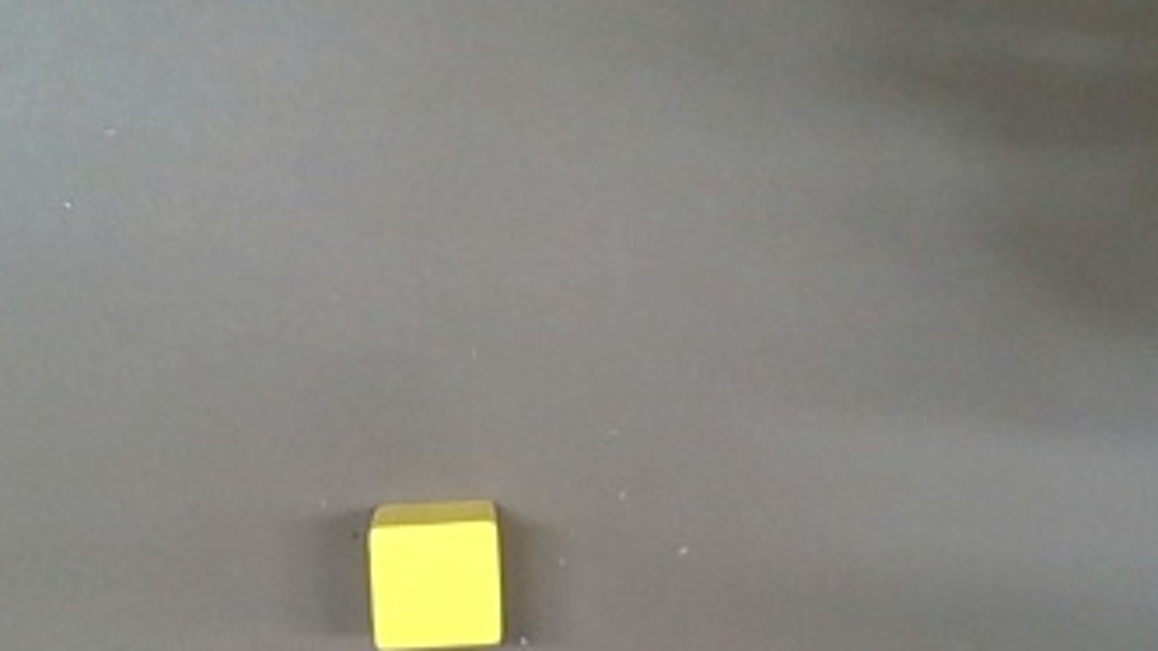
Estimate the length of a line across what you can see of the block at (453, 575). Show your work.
Real size ≈ 5.3 cm
Edge pixels: (369, 579), (506, 573)
Apparent size = √((506 − 369)² + (579 − 573)²) = 137 px
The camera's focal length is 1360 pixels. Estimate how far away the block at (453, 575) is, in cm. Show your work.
Distance from the camera = focal length × real size / apparent size = 1360 × 5.3 / 137 = 52.6 cm
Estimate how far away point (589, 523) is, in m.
0.571
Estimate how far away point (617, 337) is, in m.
0.559
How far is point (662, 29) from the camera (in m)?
0.541
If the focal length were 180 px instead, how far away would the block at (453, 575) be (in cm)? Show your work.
Distance from the camera = focal length × real size / apparent size = 180 × 5.3 / 137 = 7.0 cm
